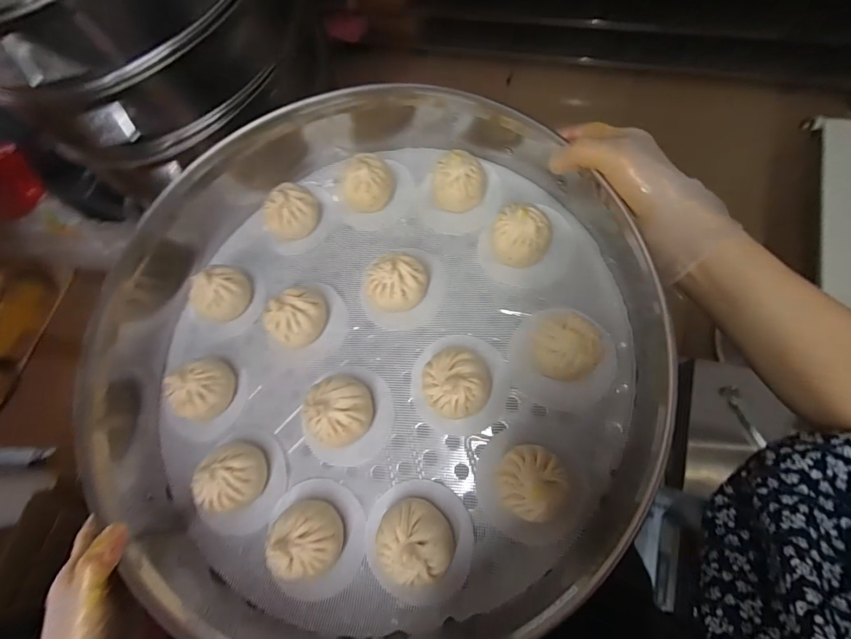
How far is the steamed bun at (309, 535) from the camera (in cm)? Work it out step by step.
Edges: (304, 498), (304, 580)
True size ~ 7.1 cm
Size in pixels = 580 - 498 = 82 px
Focal length ~ 380 px
Distance from the camera = focal length * true size / size in pixels = 380 * 7.1 / 82 = 32.9 cm
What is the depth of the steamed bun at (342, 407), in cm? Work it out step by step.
Edges: (337, 374), (337, 448)
True size ~ 7.1 cm
Size in pixels = 448 - 374 = 74 px
Distance from the camera = focal length * true size / size in pixels = 380 * 7.1 / 74 = 36.5 cm
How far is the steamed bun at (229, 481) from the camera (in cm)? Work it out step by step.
Edges: (192, 478), (268, 478)
True size ~ 7.2 cm
Size in pixels = 268 - 192 = 76 px
Distance from the camera = focal length * true size / size in pixels = 380 * 7.2 / 76 = 36.0 cm
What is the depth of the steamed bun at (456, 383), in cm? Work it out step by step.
Edges: (456, 346), (456, 420)
True size ~ 6.6 cm
Size in pixels = 420 - 346 = 74 px
Distance from the camera = focal length * true size / size in pixels = 380 * 6.6 / 74 = 33.9 cm
